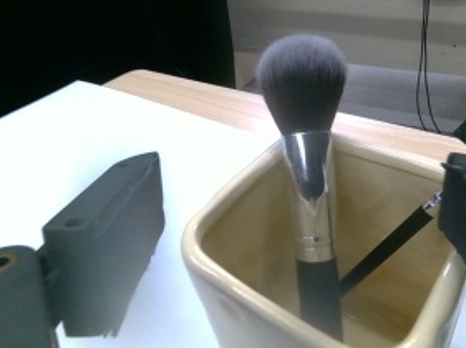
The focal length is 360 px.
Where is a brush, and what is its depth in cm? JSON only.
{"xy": [300, 72], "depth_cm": 13.4}
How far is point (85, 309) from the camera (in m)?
0.067
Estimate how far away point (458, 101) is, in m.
1.361
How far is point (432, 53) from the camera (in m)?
1.299
